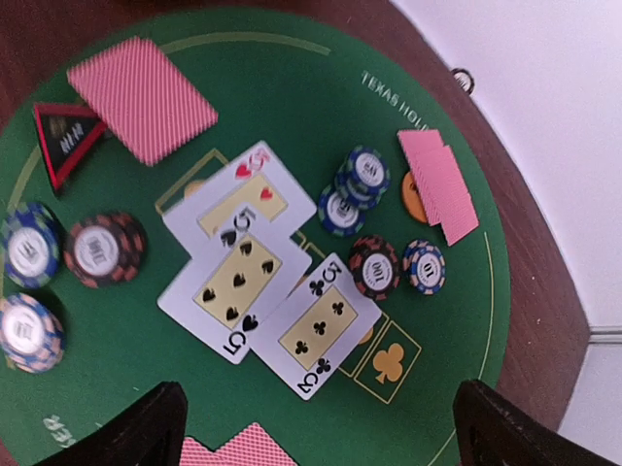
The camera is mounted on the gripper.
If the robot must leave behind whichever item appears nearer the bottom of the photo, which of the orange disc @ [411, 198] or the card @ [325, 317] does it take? the orange disc
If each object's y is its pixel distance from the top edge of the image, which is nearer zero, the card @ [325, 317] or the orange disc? the orange disc
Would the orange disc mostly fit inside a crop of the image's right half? yes
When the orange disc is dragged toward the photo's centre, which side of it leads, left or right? left
